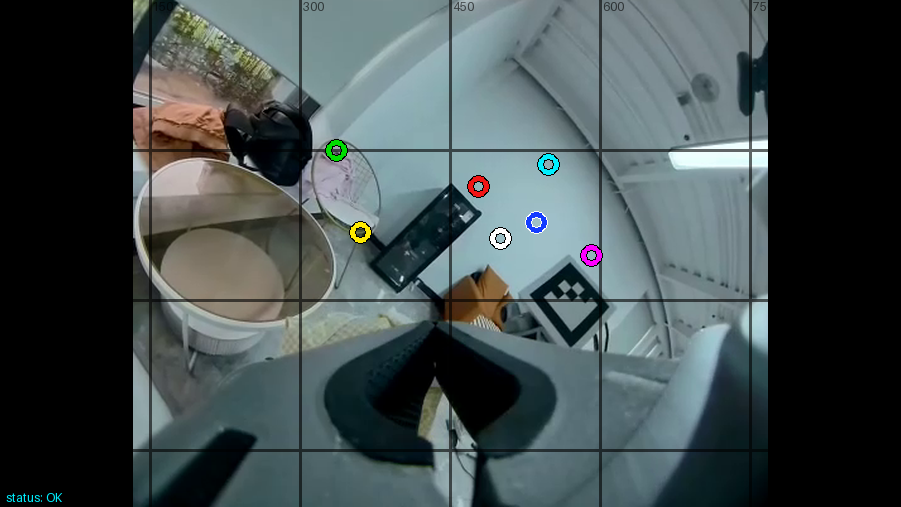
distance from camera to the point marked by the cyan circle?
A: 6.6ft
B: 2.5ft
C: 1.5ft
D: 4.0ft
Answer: A
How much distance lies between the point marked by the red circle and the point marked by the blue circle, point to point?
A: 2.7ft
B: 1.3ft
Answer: A
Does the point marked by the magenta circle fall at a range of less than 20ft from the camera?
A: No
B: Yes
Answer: B
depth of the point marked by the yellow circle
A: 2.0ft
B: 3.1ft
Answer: B
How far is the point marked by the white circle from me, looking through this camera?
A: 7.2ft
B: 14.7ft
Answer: A
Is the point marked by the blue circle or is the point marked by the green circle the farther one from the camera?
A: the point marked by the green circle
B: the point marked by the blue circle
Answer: B
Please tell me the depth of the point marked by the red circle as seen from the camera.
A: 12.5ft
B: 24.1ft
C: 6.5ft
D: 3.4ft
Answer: C
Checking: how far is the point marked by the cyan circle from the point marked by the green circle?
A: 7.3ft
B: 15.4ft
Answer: A
